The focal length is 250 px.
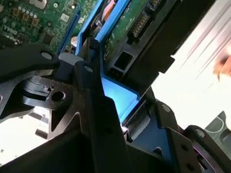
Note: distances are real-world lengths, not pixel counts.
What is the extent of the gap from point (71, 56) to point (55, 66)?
0.021 meters

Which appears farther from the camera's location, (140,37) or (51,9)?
(51,9)

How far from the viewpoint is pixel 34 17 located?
0.437 m

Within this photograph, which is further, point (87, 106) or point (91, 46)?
point (91, 46)

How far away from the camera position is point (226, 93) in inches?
18.70

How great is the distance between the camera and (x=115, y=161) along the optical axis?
0.074m

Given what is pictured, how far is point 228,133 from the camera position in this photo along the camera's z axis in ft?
2.407

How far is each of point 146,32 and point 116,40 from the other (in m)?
0.021

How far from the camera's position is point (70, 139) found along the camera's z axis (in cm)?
8.0

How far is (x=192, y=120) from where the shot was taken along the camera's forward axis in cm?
57.0

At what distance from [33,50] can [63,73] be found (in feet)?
0.057

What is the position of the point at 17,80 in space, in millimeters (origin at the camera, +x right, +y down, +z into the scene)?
(-36, -2, 91)

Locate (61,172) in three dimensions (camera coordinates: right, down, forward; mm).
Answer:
(-15, 24, 69)

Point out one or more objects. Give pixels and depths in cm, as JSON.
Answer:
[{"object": "disk", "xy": [159, 1], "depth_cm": 11.7}]

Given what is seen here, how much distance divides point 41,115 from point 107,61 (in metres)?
0.300

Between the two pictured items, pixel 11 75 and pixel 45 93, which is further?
pixel 45 93

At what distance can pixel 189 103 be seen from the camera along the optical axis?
547mm

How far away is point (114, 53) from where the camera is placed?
0.132 meters
